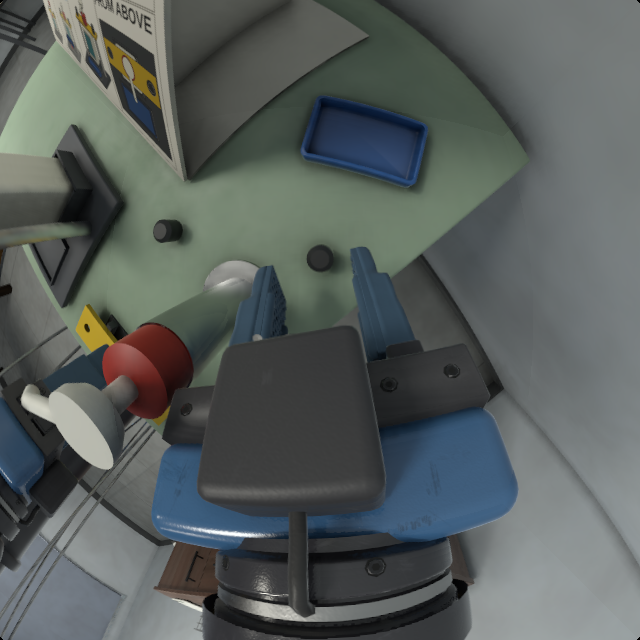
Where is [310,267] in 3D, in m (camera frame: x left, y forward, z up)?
(0.006, 0.178, 0.035)

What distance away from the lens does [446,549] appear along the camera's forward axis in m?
0.042

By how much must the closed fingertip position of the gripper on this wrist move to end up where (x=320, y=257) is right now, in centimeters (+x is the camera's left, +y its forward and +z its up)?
(-0.3, 1.7, 1.5)

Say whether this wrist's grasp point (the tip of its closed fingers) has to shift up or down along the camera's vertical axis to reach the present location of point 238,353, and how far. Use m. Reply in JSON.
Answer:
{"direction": "down", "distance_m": 0.033}

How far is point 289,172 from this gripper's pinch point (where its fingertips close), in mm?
84

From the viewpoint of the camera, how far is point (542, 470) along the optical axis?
0.607m

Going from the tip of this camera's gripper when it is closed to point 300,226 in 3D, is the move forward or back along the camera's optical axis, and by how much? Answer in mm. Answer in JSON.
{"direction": "forward", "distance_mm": 30}

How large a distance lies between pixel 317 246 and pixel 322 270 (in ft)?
0.053

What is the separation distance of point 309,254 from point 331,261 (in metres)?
0.015

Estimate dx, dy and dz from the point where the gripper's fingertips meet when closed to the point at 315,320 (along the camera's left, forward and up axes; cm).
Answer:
(0.1, 5.1, -2.6)

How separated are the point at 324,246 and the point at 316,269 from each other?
1.6cm

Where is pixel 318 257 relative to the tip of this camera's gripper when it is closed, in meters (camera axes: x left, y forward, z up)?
(-0.001, 0.017, 0.015)

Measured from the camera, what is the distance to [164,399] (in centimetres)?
8.1

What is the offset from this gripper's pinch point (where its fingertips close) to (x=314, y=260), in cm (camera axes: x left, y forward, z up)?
(0.1, 1.7, 1.3)

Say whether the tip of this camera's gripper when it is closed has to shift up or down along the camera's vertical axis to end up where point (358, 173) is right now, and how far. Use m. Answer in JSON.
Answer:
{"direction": "up", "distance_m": 0.077}

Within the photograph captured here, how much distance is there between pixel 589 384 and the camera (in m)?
0.279

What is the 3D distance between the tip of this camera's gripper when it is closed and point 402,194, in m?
0.091

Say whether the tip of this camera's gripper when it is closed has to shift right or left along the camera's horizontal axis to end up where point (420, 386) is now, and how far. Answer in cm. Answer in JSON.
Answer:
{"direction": "right", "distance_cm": 2.8}

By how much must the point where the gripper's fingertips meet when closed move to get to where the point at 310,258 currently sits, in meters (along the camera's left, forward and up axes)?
(0.004, 0.017, 0.015)

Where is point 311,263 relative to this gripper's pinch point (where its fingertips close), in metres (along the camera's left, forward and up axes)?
(0.003, 0.018, 0.011)
